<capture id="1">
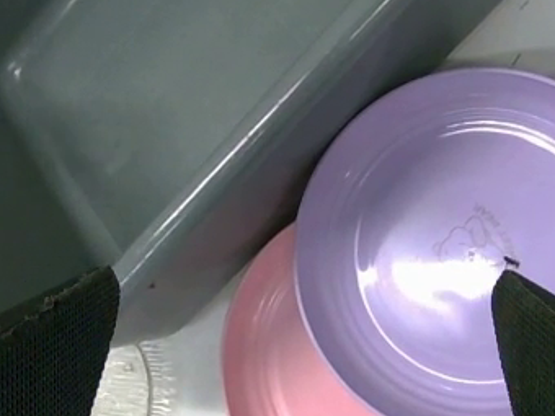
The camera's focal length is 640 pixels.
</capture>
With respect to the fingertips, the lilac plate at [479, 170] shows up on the right side of the frame.
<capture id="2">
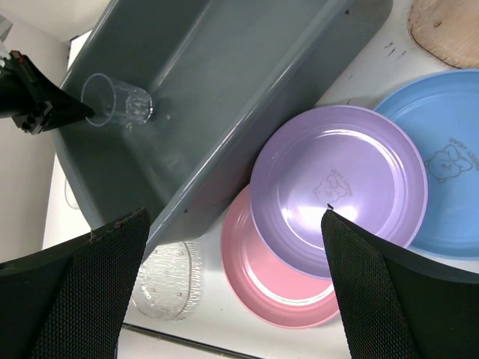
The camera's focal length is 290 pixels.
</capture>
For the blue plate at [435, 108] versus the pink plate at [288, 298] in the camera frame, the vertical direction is up.
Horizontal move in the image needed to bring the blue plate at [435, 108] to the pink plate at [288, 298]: left.
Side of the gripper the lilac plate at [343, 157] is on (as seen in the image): right
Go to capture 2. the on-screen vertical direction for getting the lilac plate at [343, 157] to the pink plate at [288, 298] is down
